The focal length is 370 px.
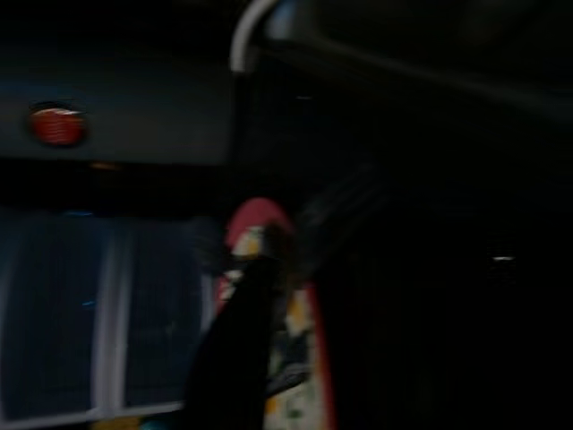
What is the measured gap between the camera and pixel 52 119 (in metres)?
0.302

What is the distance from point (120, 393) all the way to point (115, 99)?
292mm

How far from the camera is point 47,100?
29.4cm

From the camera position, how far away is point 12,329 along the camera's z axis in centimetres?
35.0

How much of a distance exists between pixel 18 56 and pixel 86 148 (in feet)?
0.269

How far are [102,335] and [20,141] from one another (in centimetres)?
20.0

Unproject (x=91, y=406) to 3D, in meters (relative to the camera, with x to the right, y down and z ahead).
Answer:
(-0.200, 0.194, 0.364)

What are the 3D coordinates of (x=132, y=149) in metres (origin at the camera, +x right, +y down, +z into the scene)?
(-0.147, -0.060, 0.338)

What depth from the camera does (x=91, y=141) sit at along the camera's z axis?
0.322 meters

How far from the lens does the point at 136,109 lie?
12.55 inches

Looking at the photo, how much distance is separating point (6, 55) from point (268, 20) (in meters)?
0.209

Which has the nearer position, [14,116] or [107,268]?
[14,116]

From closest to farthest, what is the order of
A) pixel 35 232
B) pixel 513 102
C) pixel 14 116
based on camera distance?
pixel 513 102 < pixel 14 116 < pixel 35 232

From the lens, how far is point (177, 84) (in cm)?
32.8

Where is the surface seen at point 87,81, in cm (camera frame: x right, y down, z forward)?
(-16.9, -11.0, 30.2)

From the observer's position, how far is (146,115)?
0.323 metres

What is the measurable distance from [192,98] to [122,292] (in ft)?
0.701

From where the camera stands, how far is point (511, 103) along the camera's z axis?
108mm

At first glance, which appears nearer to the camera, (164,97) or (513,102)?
(513,102)

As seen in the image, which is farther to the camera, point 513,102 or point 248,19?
point 248,19

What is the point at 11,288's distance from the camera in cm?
35.4

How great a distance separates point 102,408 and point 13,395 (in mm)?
81

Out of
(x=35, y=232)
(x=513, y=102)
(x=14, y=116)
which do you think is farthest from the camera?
(x=35, y=232)
